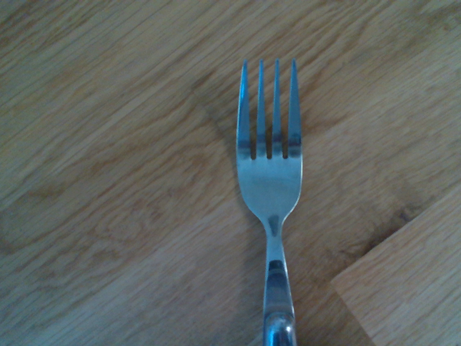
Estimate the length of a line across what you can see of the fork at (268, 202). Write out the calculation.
Real size ~ 2.1 cm
Opposite edges: (245, 202), (297, 202)
Size in pixels = 297 - 245 = 52 px
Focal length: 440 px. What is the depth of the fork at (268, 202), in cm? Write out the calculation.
Distance from the camera = focal length * real size / size in pixels = 440 * 2.1 / 52 = 17.8 cm
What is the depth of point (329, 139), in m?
0.183
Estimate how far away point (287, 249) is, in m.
0.175
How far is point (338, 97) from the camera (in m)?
0.186
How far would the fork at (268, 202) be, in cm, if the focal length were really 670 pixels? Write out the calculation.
Distance from the camera = focal length * real size / size in pixels = 670 * 2.1 / 52 = 27.1 cm
